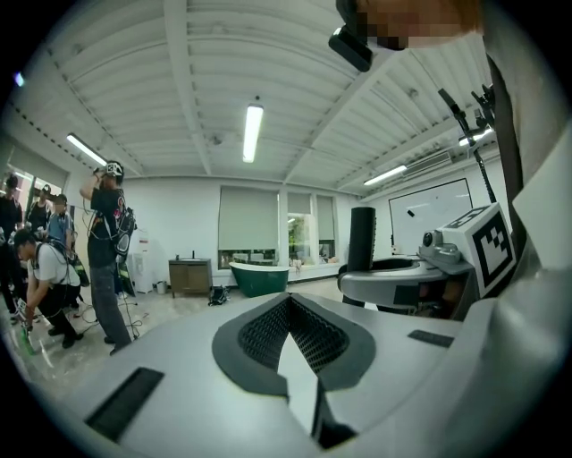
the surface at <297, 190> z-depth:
382 cm
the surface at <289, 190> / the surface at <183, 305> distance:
357 cm
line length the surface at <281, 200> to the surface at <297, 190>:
57 cm
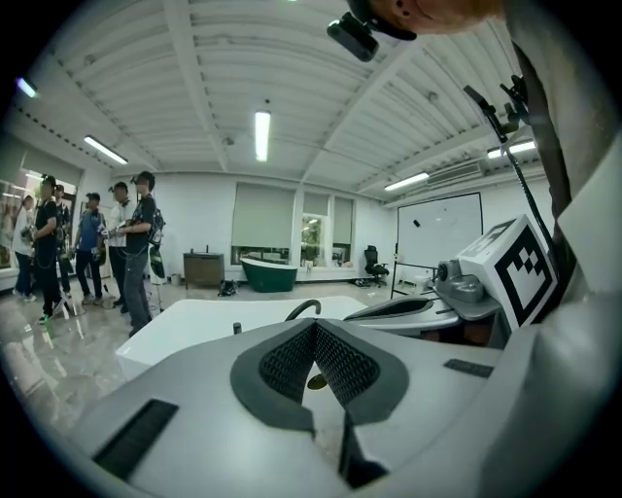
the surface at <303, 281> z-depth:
391 cm
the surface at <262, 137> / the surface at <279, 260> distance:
283 cm
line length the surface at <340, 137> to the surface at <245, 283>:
371 cm
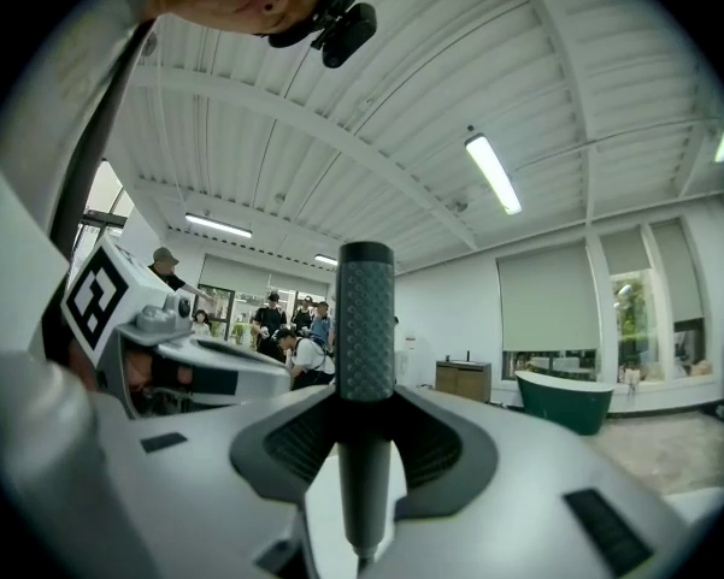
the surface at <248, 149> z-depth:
156 cm
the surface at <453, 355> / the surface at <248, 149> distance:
435 cm
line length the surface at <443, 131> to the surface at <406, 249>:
247 cm
